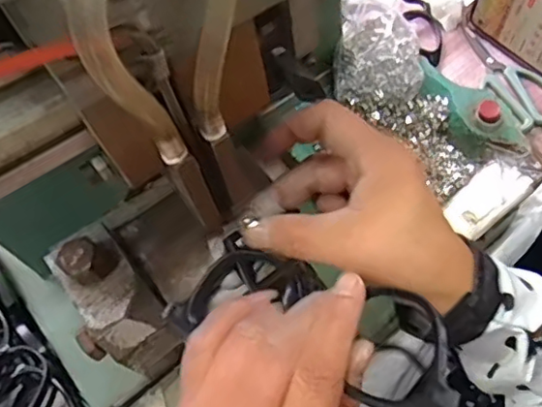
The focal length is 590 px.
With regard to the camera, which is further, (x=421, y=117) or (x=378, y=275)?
(x=421, y=117)

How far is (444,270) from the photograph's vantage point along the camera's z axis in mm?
262

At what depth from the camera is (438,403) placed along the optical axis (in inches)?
8.51

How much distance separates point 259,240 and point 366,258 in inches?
2.10

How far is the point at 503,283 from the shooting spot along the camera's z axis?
277 mm

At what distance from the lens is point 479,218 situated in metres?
0.421

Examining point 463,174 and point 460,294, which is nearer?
point 460,294

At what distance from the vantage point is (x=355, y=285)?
24.6cm

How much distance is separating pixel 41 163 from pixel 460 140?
335mm

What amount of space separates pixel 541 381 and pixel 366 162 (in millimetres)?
157

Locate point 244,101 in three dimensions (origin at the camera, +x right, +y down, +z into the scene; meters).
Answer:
(-0.009, -0.041, 0.243)

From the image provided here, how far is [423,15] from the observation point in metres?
0.603

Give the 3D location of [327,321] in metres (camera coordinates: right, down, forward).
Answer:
(0.024, 0.046, 0.237)

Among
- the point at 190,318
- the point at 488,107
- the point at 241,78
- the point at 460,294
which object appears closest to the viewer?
the point at 241,78

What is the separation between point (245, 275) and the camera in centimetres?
30.0

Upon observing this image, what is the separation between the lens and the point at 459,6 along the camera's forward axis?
23.12 inches

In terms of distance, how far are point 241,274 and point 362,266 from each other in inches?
2.58

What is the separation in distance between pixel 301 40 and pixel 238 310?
0.121m

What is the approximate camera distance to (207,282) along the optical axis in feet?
0.962

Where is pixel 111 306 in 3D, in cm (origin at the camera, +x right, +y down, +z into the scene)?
(-7.0, 4.7, 30.1)

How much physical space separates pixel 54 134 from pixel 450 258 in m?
0.167

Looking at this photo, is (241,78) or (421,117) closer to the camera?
(241,78)

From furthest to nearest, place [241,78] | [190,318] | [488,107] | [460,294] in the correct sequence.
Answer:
[488,107], [190,318], [460,294], [241,78]
